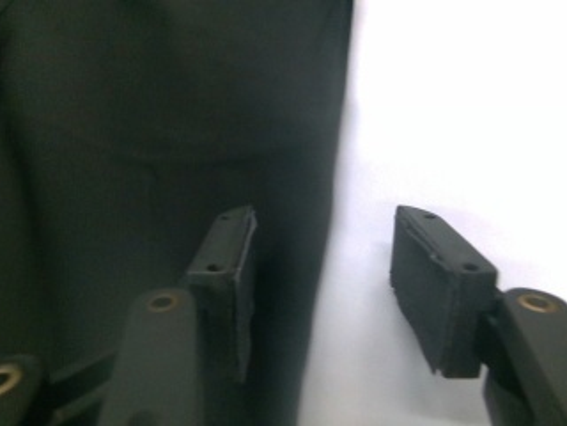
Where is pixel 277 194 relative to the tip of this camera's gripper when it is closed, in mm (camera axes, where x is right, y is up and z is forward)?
(-13, 15, 23)

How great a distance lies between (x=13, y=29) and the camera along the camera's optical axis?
0.183m

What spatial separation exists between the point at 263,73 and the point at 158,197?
6.4 centimetres

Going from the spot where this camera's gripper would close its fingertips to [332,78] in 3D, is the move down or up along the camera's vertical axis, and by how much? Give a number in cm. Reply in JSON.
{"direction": "up", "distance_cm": 6.1}

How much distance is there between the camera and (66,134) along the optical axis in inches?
6.28

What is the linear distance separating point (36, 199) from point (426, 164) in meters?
0.151

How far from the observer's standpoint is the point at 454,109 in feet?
0.488

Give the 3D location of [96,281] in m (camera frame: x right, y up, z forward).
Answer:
(-0.065, -0.024, 0.135)

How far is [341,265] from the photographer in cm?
13.0

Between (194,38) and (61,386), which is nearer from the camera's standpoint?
(61,386)

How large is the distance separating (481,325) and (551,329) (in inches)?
0.51

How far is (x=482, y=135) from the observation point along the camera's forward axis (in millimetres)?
143

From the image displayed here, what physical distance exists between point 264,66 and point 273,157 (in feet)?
0.139

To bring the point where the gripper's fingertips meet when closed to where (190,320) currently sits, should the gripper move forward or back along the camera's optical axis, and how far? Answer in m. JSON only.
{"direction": "back", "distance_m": 0.048}

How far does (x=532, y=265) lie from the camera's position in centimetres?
12.8

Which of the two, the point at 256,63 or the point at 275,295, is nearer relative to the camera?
the point at 275,295

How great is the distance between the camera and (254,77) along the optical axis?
6.04 inches

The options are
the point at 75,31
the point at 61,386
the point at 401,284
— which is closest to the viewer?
the point at 61,386

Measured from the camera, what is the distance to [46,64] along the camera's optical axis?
172mm

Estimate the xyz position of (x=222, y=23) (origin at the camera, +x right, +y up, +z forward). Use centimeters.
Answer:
(-2.6, 8.1, 16.5)

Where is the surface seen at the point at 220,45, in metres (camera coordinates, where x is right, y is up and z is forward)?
(-0.026, 0.070, 0.161)

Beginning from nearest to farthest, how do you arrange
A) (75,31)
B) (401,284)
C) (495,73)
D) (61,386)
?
(61,386) → (401,284) → (495,73) → (75,31)

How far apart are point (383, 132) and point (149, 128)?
9.3 centimetres

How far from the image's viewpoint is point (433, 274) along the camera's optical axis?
0.079 metres

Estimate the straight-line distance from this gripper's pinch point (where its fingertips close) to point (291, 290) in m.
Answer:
0.020

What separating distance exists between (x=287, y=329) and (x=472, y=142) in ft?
0.318
